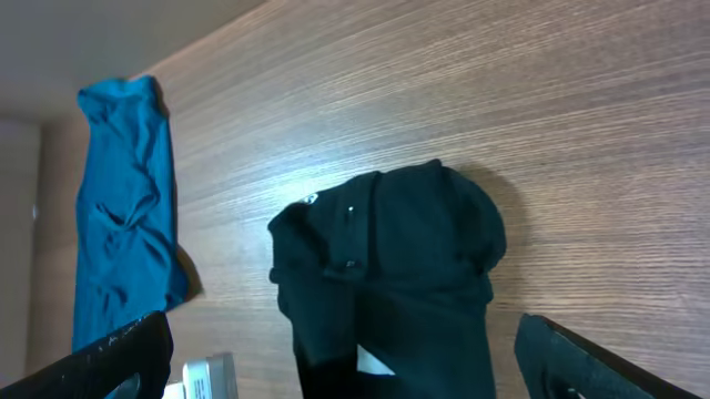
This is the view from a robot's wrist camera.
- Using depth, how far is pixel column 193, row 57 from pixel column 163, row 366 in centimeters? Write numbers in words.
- fifty-four centimetres
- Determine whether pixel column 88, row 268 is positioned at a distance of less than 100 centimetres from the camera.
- yes
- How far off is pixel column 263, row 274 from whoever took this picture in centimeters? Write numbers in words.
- forty-two centimetres
